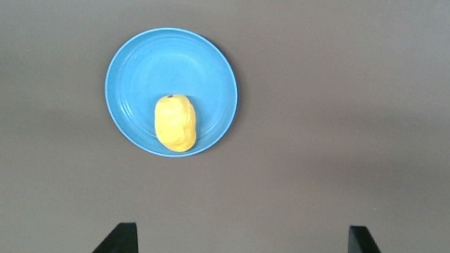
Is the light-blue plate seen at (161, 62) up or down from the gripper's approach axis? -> It's up in the gripper's frame.
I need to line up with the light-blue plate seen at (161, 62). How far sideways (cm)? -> Best guess: 15.1 cm to the left.
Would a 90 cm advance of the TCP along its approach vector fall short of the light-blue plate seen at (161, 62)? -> no
